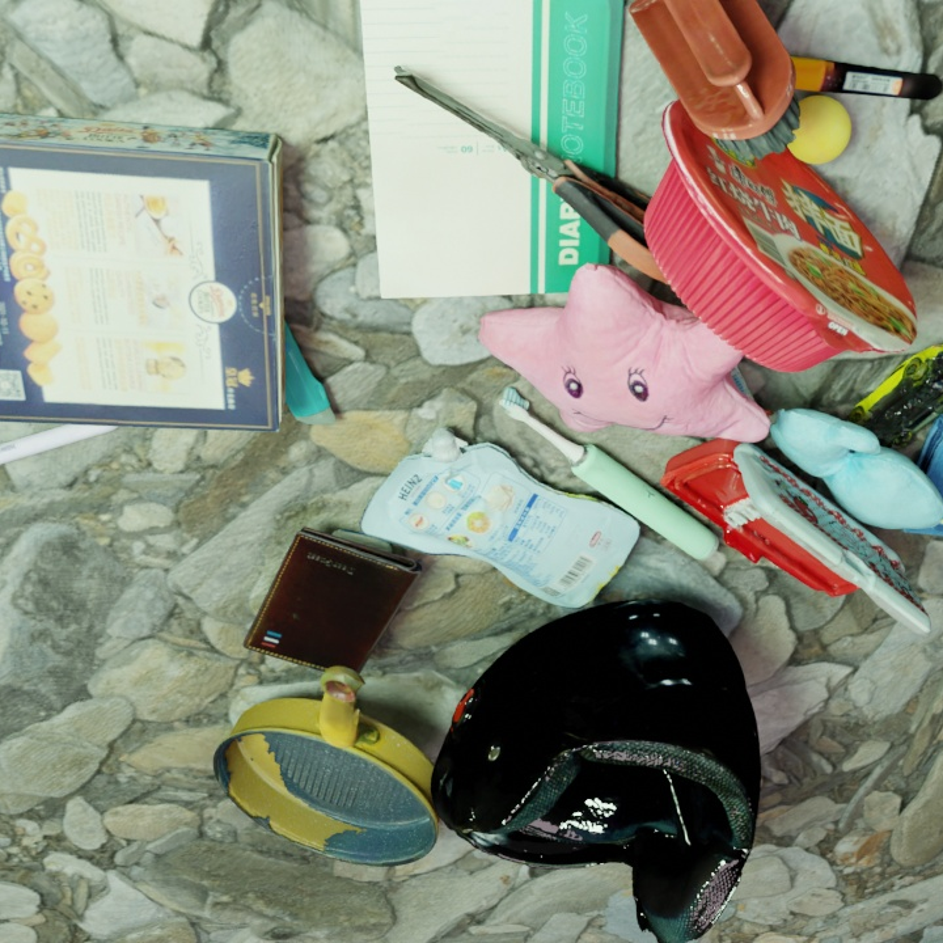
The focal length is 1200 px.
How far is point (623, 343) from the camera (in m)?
0.739
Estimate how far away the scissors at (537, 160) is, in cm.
69.6
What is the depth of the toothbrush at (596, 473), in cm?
89.4
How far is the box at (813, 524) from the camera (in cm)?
89.5
